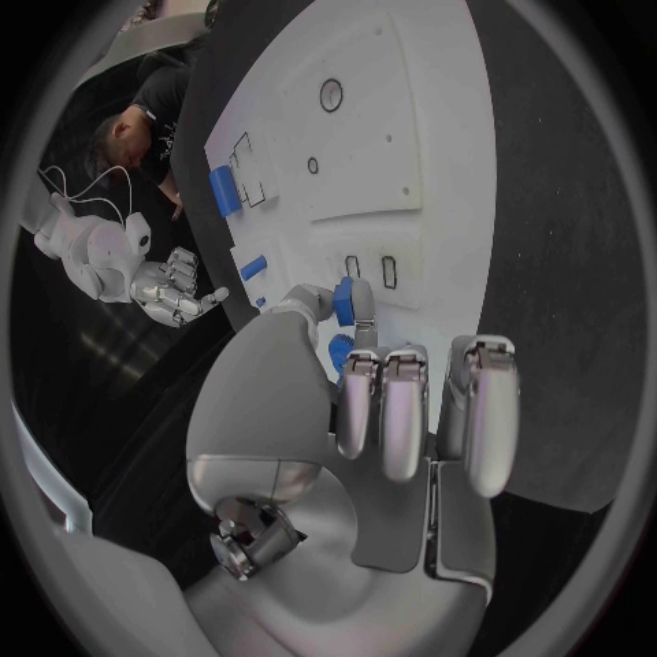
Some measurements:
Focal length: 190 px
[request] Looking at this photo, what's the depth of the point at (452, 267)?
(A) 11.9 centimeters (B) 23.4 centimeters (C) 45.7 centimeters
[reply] A
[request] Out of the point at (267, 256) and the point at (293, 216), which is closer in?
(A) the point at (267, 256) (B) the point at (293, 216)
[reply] B
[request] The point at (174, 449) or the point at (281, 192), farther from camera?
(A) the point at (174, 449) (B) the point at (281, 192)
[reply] A
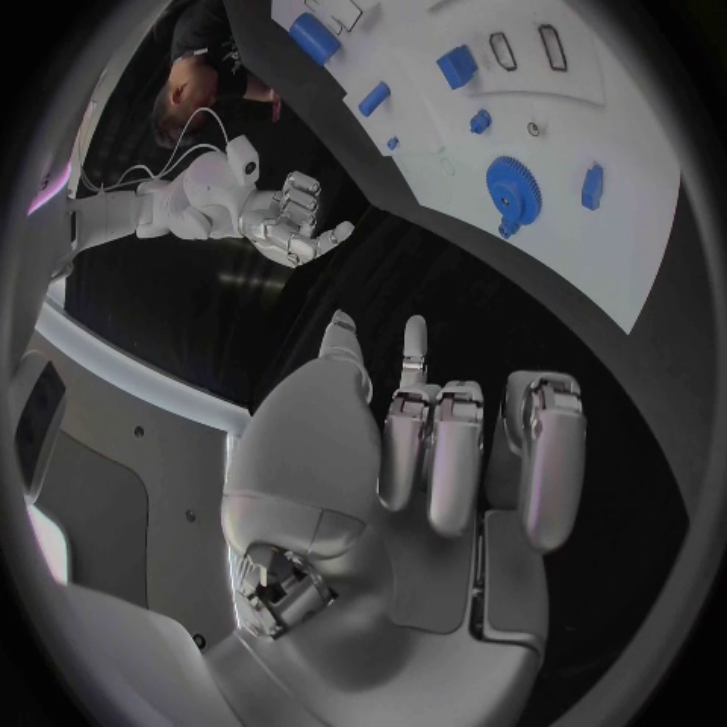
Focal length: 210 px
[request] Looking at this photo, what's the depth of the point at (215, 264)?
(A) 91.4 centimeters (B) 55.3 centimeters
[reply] A
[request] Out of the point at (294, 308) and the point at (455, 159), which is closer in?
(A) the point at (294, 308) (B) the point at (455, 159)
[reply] B
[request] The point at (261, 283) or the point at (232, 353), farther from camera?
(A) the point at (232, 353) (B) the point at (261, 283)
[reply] A
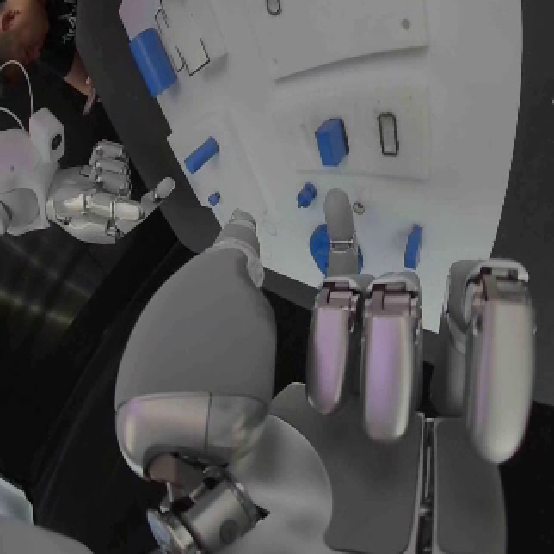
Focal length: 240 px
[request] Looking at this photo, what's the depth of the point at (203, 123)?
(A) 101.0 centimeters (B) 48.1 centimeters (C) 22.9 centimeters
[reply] C
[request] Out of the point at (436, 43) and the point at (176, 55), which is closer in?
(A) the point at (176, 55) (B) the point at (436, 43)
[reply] B
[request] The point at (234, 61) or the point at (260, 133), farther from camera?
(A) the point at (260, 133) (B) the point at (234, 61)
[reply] A
